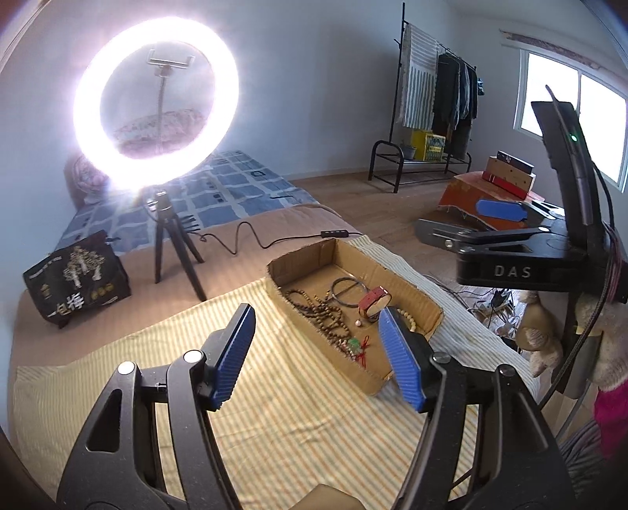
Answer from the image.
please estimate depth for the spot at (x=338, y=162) Approx. 209.5 centimeters
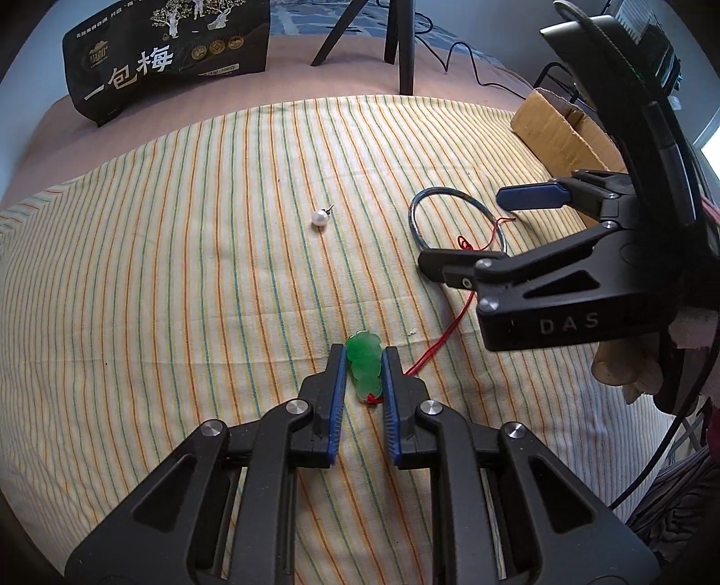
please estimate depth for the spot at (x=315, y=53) Approx. 27.6 centimeters
